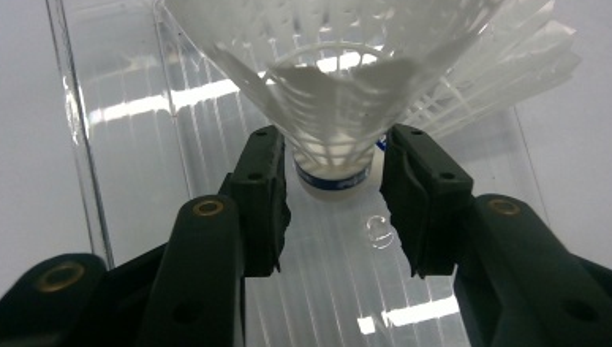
Camera-to-point at <15, 230> range?
5.8 inches
The point at <87, 178> closer than 4 inches to the lens? Answer yes or no.
no
From the camera's point of view, which is nearer: the point at <581, 170> or the point at <429, 111>?
the point at <429, 111>
How far from the camera would you say the point at <589, 87> is?
6.3 inches
Is the point at <19, 97> less than 4 inches away from where the picture was taken? Answer yes or no.
no
I'd like the distance from the camera to the point at <92, 11>.
6.2 inches
